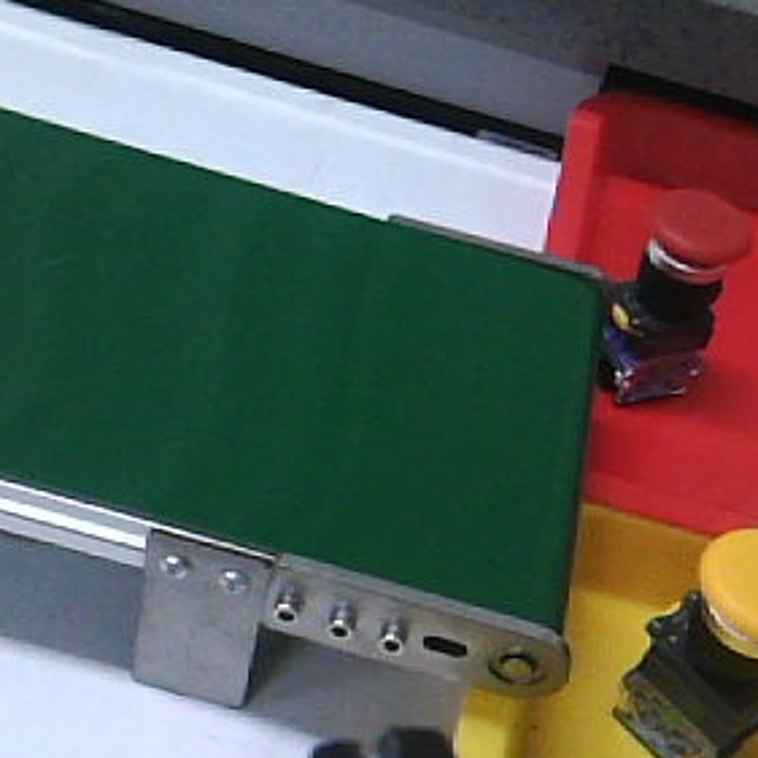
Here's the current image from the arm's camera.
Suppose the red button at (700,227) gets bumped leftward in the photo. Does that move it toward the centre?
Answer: yes
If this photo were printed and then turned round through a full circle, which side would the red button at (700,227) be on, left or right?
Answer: right
